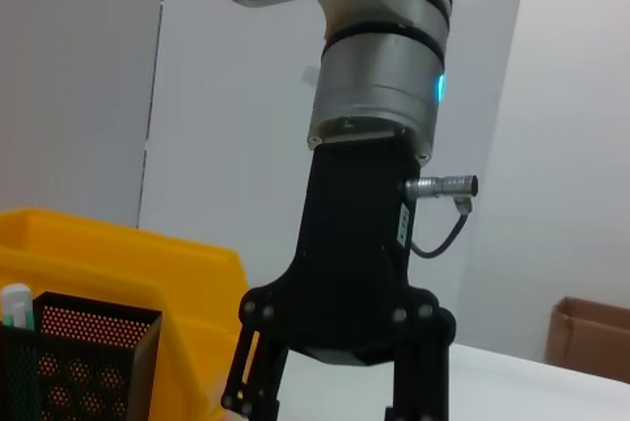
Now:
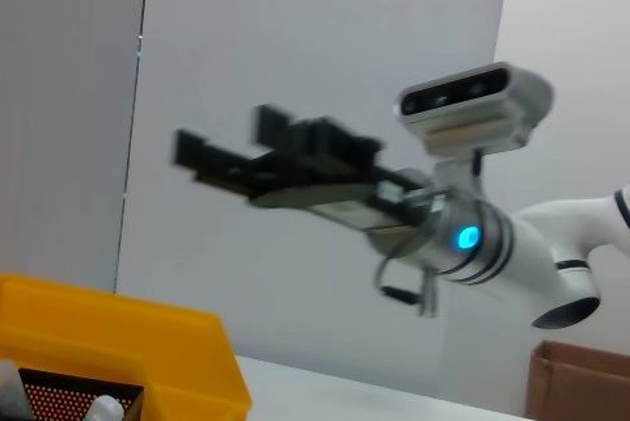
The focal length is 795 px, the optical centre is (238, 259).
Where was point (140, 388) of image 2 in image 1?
[159, 313]
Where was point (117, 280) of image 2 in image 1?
[139, 221]
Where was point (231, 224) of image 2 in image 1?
[252, 168]
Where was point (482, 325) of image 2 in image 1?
[505, 280]
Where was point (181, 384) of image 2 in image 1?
[199, 317]
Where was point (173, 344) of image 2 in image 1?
[192, 277]
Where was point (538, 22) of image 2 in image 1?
out of view
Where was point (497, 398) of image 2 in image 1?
[517, 352]
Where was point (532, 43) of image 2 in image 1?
out of view
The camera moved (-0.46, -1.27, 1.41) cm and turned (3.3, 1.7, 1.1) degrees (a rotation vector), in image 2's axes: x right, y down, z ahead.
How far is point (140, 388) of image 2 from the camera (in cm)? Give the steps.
Match in image 1: (159, 313)
Lens distortion: small
Without the rotation = (159, 313) rotated by (-3.3, -1.7, -1.1) degrees = (136, 361)
Parallax in y = 361 − 388 = -27 px
Pixels from centre = 361 − 259 = 102 px
Depth = (focal length × move down − pixels from centre × move ahead) ÷ parallax = (795 × (-1.27) − 102 × 1.41) ÷ (-27) = (-1009.65 − 143.82) ÷ (-27) = -1153.47 ÷ (-27) = 42.7 cm
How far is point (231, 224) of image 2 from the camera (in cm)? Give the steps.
Match in image 1: (252, 168)
Lens distortion: small
Without the rotation = (252, 168) rotated by (-3.3, -1.7, -1.1) degrees = (227, 214)
Parallax in y = 214 − 224 = -10 px
Pixels from centre = 214 − 259 = -45 px
Depth = (focal length × move down − pixels from centre × move ahead) ÷ parallax = (795 × (-1.27) − (-45) × 1.41) ÷ (-10) = (-1009.65 − (-63.45)) ÷ (-10) = -946.2 ÷ (-10) = 94.6 cm
